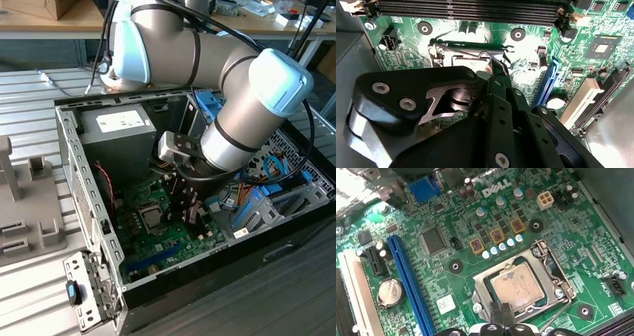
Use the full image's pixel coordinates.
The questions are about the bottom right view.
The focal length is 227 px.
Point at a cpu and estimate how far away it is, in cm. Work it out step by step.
Pixel: (517, 284)
Opposite edges: (498, 297), (535, 278)
Apparent span = √((535 - 498)² + (297 - 278)²) = 42 px
Physical span ≈ 3.2 cm
Distance = focal length · physical span / apparent span = 227 · 3.2 / 42 = 17.3 cm
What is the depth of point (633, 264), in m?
0.18
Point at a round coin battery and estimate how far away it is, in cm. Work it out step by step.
Pixel: (391, 293)
Opposite edges: (391, 278), (391, 307)
Apparent span = 307 - 278 = 29 px
Physical span ≈ 2.2 cm
Distance = focal length · physical span / apparent span = 227 · 2.2 / 29 = 17.2 cm
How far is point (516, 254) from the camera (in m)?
0.18
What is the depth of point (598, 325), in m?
0.17
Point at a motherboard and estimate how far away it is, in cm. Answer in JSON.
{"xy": [476, 217], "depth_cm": 19.7}
